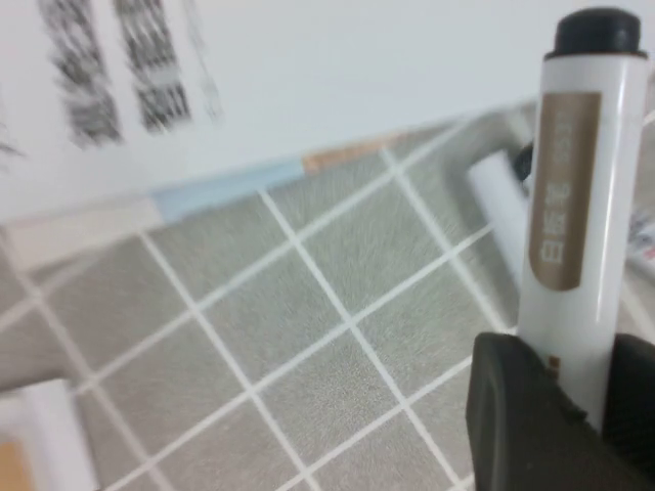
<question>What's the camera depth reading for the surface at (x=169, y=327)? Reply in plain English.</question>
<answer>24.9 centimeters or so.</answer>
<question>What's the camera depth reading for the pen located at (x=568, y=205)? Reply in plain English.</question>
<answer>9.4 centimeters or so.</answer>
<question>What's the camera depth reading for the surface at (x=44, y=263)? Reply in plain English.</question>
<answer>24.7 centimeters or so.</answer>
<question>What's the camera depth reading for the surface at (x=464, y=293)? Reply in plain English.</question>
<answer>24.8 centimeters or so.</answer>
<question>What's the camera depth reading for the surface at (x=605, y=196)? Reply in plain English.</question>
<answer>9.3 centimeters or so.</answer>
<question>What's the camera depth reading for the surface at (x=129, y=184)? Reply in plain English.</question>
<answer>24.2 centimeters or so.</answer>
